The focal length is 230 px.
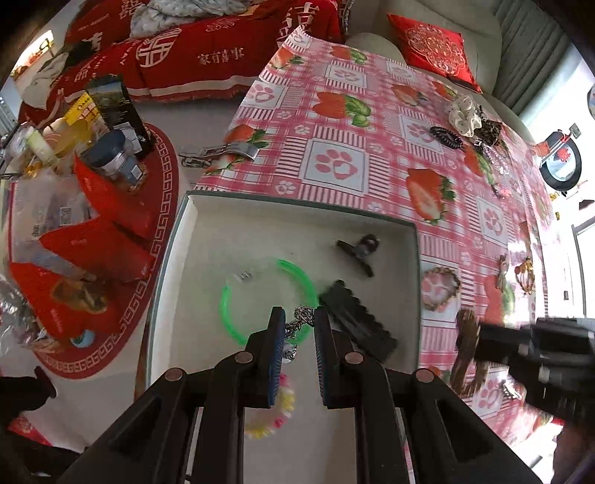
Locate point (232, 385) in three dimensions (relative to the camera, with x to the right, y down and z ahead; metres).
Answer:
(-0.022, 0.043, 0.065)

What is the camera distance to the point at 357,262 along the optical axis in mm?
202

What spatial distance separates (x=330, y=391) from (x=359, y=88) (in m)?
0.418

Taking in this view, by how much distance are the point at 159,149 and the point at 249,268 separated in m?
0.505

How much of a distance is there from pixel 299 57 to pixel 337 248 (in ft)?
1.316

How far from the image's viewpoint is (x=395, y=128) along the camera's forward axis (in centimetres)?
27.9

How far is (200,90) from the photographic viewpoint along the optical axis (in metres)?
0.847

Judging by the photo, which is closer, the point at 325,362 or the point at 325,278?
the point at 325,362

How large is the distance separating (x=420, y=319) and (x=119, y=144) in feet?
1.797

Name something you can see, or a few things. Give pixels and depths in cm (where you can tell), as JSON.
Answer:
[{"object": "white tray", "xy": [297, 208], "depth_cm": 19.1}, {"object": "silver chain", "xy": [303, 319]}]

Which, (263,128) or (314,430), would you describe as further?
(263,128)

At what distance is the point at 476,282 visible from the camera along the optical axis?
0.714ft

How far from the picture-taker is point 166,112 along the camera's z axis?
35.53 inches

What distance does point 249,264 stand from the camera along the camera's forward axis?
19.4 cm

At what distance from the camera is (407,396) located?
6.3 centimetres

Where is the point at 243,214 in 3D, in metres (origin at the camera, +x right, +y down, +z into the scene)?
(-0.051, -0.036, 0.199)

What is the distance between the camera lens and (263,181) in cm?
23.0

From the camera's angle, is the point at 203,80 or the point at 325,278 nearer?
the point at 325,278
